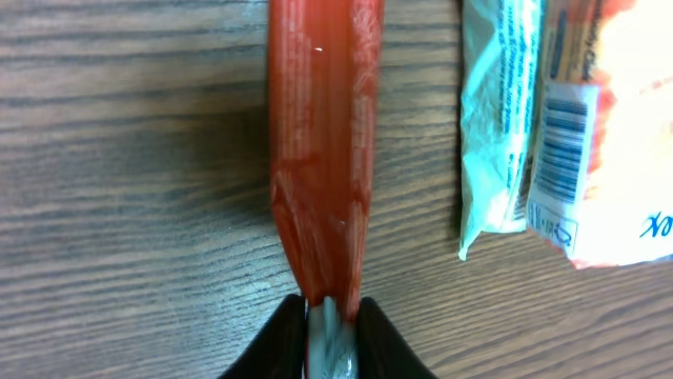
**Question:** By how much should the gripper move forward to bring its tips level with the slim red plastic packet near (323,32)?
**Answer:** 3.2 centimeters.

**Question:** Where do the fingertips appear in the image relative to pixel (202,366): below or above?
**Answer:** Above.

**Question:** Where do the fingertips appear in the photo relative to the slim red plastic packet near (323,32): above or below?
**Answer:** Below.

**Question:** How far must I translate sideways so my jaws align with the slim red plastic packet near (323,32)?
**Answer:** Left by 0.3 centimeters.

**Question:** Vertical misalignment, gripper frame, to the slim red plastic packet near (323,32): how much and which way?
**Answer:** Up by 7.1 centimeters.

